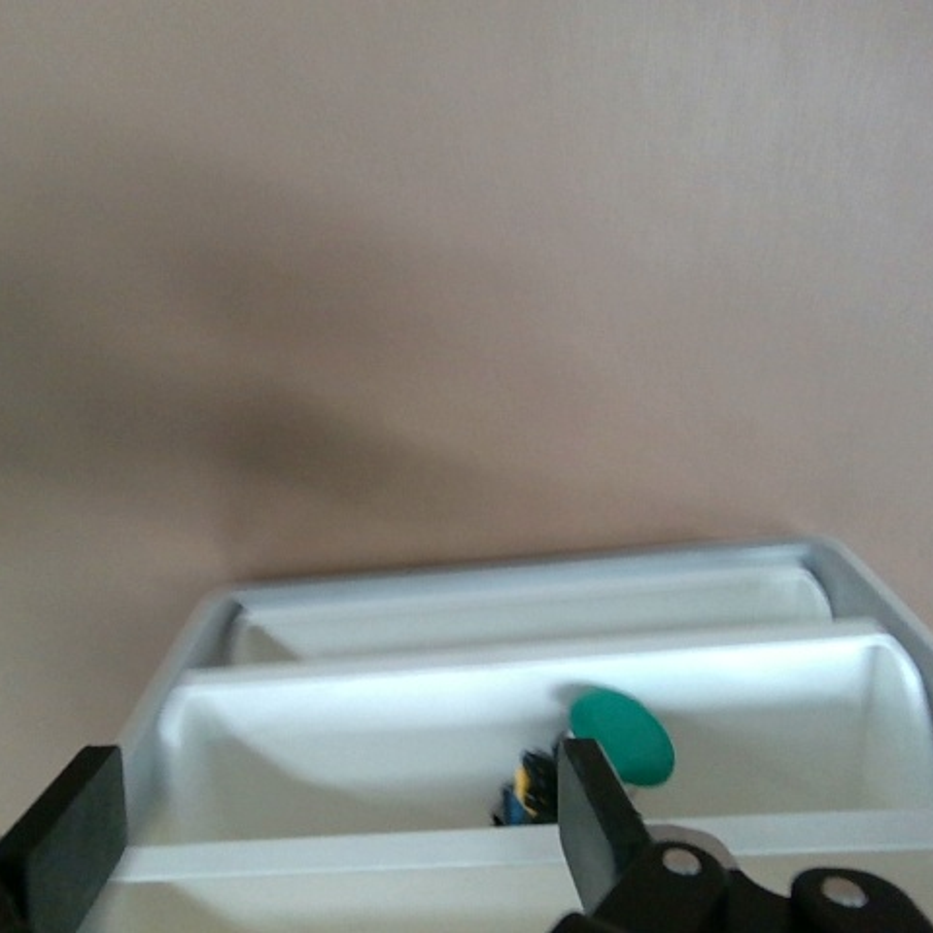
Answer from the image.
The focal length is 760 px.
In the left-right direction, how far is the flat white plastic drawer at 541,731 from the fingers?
For the flat white plastic drawer at 541,731: 6.4 cm to the right.
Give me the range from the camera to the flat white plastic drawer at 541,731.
Maybe 27.3 cm.
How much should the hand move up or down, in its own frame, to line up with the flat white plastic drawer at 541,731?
In the end effector's frame, the vertical correction needed to align with the flat white plastic drawer at 541,731 is 4.0 cm down.
